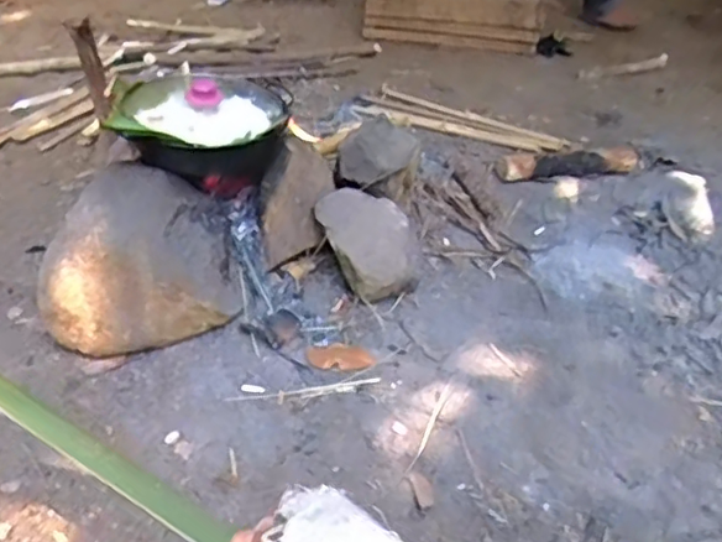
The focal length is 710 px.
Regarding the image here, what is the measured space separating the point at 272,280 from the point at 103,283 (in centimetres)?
30.4

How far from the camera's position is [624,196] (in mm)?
1611

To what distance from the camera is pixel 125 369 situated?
105.4 cm

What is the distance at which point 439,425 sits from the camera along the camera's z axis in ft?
3.344

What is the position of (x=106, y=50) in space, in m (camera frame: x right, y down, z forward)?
(-0.834, -0.724, 2.288)

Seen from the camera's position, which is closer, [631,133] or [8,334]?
[8,334]

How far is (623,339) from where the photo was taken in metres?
1.219

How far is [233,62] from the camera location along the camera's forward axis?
6.957 ft

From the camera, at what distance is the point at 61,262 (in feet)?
3.269

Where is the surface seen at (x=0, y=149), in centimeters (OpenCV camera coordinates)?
(-83.4, -28.2, 162.7)

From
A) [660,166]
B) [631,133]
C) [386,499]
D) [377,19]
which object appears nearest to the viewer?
[386,499]

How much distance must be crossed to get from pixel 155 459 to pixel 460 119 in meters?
1.337

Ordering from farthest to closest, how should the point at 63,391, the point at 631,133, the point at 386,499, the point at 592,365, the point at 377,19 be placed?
the point at 377,19 > the point at 631,133 > the point at 592,365 > the point at 63,391 > the point at 386,499

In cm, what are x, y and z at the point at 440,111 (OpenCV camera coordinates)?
(23.0, -45.8, 201.0)

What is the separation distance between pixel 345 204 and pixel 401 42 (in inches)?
55.39

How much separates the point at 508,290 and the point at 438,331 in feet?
0.696

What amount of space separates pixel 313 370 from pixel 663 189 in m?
1.003

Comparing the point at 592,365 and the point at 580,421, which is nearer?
the point at 580,421

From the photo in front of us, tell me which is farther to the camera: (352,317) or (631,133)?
(631,133)

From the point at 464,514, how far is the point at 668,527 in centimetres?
26.2

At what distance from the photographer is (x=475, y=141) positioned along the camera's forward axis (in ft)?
6.032

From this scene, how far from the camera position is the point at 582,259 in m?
1.366

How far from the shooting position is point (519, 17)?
2.519 m
